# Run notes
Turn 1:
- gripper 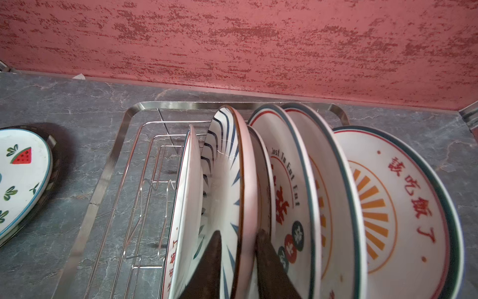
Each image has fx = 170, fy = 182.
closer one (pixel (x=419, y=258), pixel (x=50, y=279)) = pixel (x=419, y=258)
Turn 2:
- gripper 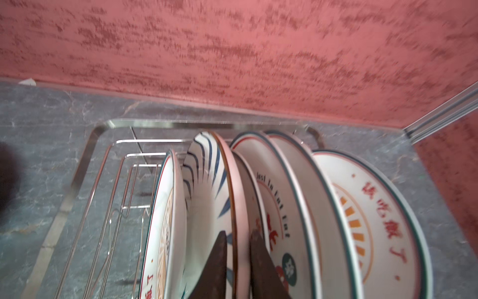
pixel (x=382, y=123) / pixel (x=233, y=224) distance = 57.7 centimetres
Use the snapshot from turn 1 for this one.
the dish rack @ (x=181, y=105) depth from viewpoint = 24.2 centimetres
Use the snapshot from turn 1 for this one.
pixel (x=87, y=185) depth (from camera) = 29.8 centimetres
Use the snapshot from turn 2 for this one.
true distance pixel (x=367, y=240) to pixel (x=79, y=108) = 50.9 centimetres
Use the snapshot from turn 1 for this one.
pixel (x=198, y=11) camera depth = 28.7 centimetres
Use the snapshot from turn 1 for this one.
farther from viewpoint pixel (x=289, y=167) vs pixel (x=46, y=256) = pixel (x=46, y=256)
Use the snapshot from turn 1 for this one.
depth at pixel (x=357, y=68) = 34.2 centimetres
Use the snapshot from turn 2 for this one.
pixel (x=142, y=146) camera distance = 32.4 centimetres
